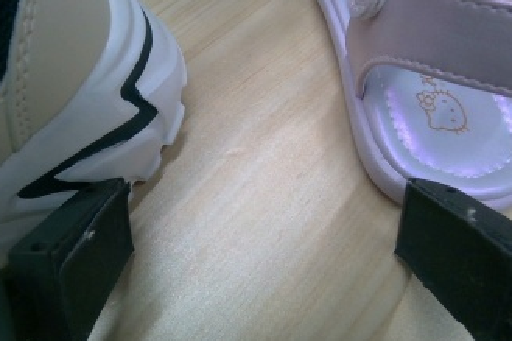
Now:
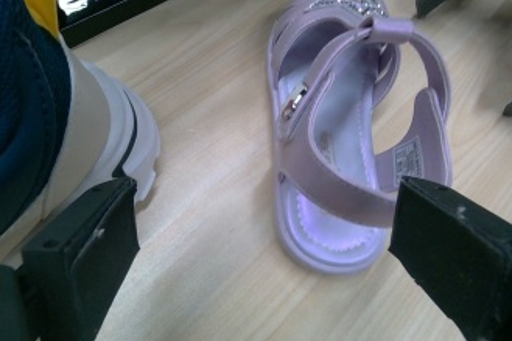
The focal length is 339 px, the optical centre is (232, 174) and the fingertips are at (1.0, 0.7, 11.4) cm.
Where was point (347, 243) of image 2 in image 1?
[482, 167]
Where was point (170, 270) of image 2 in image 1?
[220, 235]
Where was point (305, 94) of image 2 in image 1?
out of view
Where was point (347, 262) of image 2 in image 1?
[489, 192]
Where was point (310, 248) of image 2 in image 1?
[426, 178]
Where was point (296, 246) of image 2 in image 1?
[404, 178]
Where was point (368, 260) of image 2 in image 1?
out of view
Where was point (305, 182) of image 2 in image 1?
[425, 50]
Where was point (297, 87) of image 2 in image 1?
out of view
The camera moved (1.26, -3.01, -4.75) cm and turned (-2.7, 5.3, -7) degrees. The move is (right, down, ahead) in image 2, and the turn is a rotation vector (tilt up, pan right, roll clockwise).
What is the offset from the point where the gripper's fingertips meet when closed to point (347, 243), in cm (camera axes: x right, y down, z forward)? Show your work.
In image 1: (482, 167)
Lens distortion: small
Without the rotation = (482, 167) rotated by (2.7, -5.3, 7) degrees = (437, 179)
Disparity in x = 437 - 347 = 90 px
Pixels from centre = 437 - 232 = 205 px
Depth = (focal length · move right - pixels from centre · move ahead) / disparity = (339 · 1.26 - 205 · (-4.75)) / 90 = (427.14 - (-973.75)) / 90 = 1400.89 / 90 = 15.6 cm
Right of the camera = (x - centre x) · depth / focal length = (347 - 232) · 15.6 / 339 = 5.3 cm
Down from the camera = (y - centre y) · depth / focal length = (243 - 174) · 15.6 / 339 = 3.2 cm
Offset = (right, down, depth) - fingertips = (5.3, 3.2, 15.6) - (1.0, 0.7, 11.4) = (4.3, 2.5, 4.2) cm
Between the fingers? no
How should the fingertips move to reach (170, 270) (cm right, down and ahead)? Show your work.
In image 1: (220, 235)
Lens distortion: small
Without the rotation = (220, 235) rotated by (2.7, -5.3, 7) degrees = (182, 215)
Disparity in y = 215 - 270 = -55 px
Pixels from centre = 215 - 174 = 41 px
Depth = (focal length · move down - pixels from centre · move ahead) / disparity = (339 · (-3.01) - 41 · (-4.75)) / (-55) = (-1020.39 - (-194.75)) / (-55) = -825.64 / (-55) = 15.0 cm
Right of the camera = (x - centre x) · depth / focal length = (170 - 232) · 15.0 / 339 = -2.7 cm
Down from the camera = (y - centre y) · depth / focal length = (270 - 174) · 15.0 / 339 = 4.2 cm
Offset = (right, down, depth) - fingertips = (-2.7, 4.2, 15.0) - (1.0, 0.7, 11.4) = (-3.7, 3.5, 3.6) cm
Between the fingers? no
